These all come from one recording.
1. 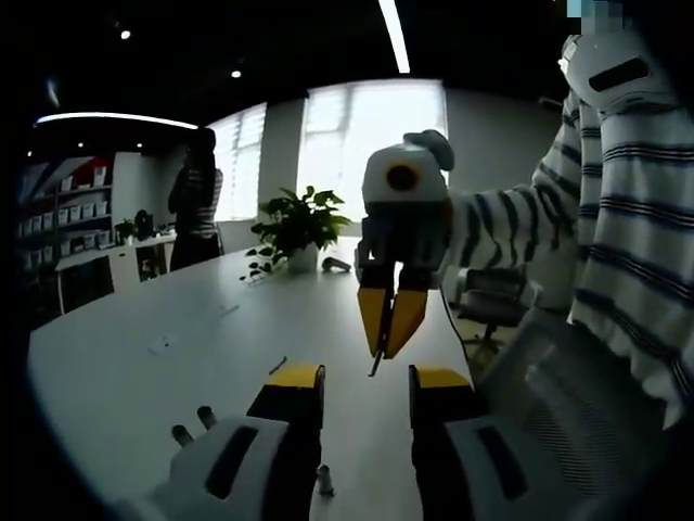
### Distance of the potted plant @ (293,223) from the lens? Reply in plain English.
The camera is 0.88m from the potted plant @ (293,223).

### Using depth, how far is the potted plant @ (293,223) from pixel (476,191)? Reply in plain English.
roughly 2.06m

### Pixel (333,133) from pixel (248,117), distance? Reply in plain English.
roughly 1.58m

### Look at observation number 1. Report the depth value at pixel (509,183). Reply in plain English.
Looks like 2.01m.

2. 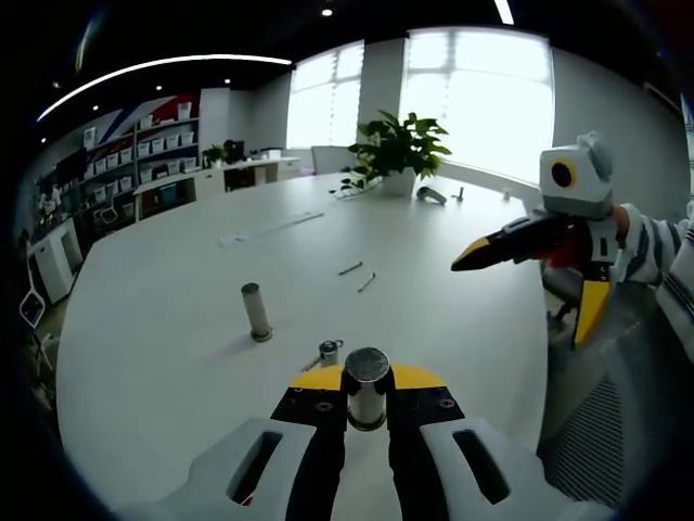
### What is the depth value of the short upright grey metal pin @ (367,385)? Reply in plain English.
Around 0.09m.

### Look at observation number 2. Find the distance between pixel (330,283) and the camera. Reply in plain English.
Looks like 0.33m.

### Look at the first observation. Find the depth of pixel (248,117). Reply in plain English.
I'd say 2.70m.

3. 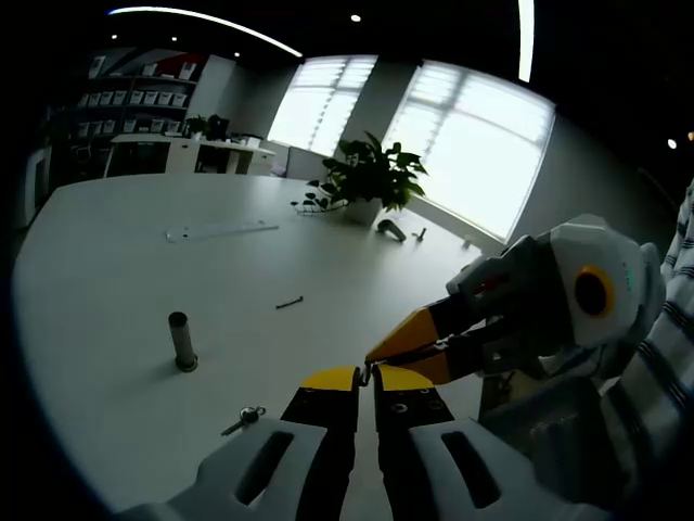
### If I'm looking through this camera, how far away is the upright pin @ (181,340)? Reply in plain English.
I'd say 0.15m.

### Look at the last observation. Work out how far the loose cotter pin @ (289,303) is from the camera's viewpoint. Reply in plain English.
I'd say 0.33m.

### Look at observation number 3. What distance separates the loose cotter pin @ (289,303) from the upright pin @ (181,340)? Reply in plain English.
Roughly 0.19m in a straight line.

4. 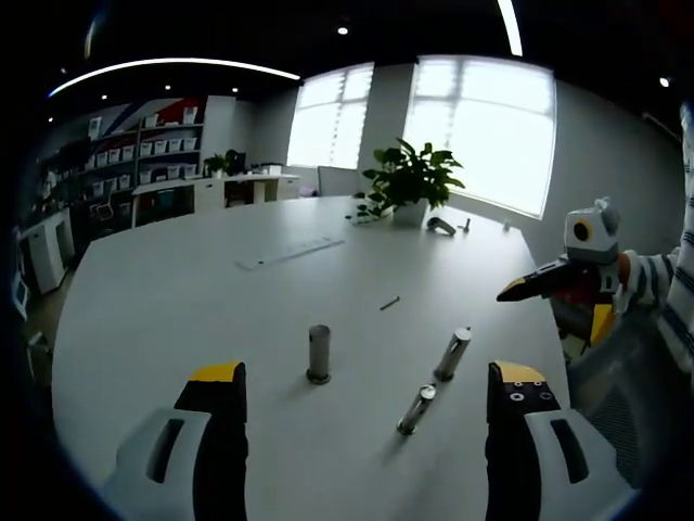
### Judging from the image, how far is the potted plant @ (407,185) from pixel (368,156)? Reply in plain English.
About 2.28m.

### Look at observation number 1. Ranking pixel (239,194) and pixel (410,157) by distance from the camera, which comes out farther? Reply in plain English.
Pixel (239,194), by depth.

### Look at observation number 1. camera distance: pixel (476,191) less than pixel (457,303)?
no

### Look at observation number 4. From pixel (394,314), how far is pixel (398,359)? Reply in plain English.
About 0.09m, straight-line.

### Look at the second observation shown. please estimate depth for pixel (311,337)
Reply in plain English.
Looks like 0.24m.

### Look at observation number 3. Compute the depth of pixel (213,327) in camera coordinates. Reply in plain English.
Roughly 0.23m from the viewpoint.

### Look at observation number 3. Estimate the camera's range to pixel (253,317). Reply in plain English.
The depth is 0.28m.

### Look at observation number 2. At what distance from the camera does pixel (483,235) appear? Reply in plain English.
It's roughly 0.59m from the lens.

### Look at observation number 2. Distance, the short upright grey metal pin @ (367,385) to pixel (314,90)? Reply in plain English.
That's roughly 4.18m.

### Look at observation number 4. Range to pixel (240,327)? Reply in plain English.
It's roughly 0.26m from the lens.

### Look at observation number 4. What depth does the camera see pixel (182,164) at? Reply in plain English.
3.15m.

